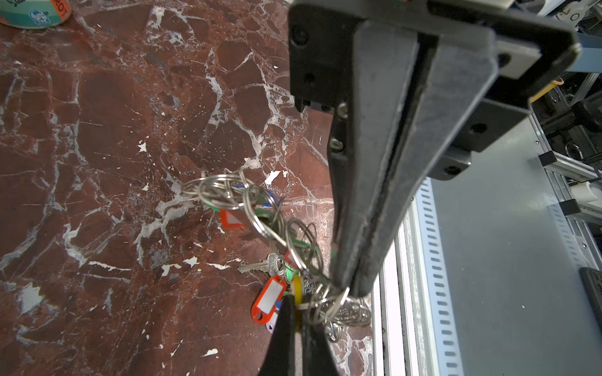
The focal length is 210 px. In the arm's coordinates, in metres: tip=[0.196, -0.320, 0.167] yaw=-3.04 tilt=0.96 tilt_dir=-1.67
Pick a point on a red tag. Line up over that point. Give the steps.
Red tag: pixel (262, 310)
Where the gripper would land: (258, 304)
Gap right in the picture ≈ 0.005 m
Gap up in the picture ≈ -0.004 m
Picture right, in the arm's axes = (cos(yaw), sin(yaw)) = (cos(-3.04), sin(-3.04)) = (-0.995, -0.101)
Picture up, in the arm's axes = (-sin(yaw), cos(yaw)) = (0.101, -0.995)
Move = gap right * picture right + gap up * picture up = 0.005 * (-0.995, -0.101) + (-0.004) * (0.101, -0.995) = (-0.005, 0.003) m
Target = tip + move = (0.196, -0.320) + (-0.005, 0.003) = (0.191, -0.317) m
Length of the move = sqrt((-0.005)^2 + 0.003^2) = 0.006 m
Lined up to begin with (within 0.02 m)? 0.006 < 0.02, so yes
